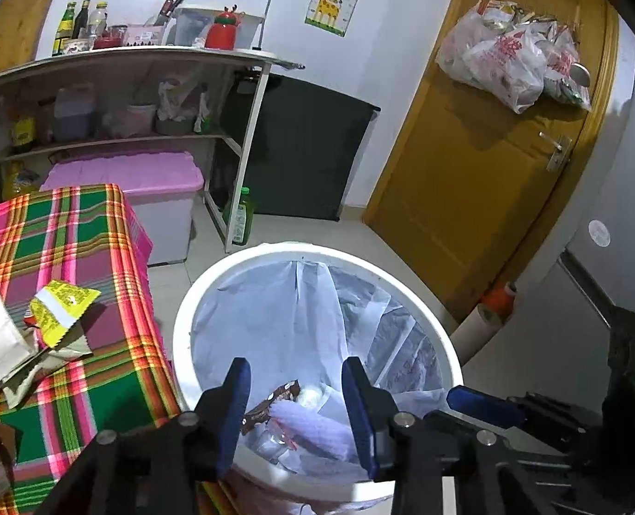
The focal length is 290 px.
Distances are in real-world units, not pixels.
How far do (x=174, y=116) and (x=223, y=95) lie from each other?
25.7 cm

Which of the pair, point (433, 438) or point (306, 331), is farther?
point (306, 331)

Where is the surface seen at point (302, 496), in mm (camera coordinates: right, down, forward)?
(-5, 123, 108)

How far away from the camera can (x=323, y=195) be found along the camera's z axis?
1.436 metres

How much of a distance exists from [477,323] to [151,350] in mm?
971

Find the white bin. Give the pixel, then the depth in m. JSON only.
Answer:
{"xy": [447, 339], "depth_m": 0.248}

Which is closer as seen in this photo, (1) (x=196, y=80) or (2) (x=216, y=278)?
(2) (x=216, y=278)

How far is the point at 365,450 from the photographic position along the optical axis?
69mm

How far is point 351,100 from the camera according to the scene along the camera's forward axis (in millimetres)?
1169

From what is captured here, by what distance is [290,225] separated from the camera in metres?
1.362

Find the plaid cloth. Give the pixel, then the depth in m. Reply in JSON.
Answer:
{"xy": [82, 233], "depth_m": 0.212}

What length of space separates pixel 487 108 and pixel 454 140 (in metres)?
0.234

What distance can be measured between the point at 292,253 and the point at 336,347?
0.132 meters

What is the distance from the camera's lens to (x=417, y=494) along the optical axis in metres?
0.044

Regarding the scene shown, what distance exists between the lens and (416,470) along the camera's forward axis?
0.168 feet

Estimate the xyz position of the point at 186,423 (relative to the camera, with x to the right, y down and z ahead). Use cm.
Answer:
(-3.8, 4.8, 6.6)

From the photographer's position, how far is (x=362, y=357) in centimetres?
32.4

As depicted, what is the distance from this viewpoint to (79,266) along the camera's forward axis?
182 mm

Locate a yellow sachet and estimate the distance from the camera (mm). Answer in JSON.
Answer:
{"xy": [61, 307], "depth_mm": 124}

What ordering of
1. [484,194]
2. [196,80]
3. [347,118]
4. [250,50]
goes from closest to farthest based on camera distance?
[250,50], [196,80], [484,194], [347,118]
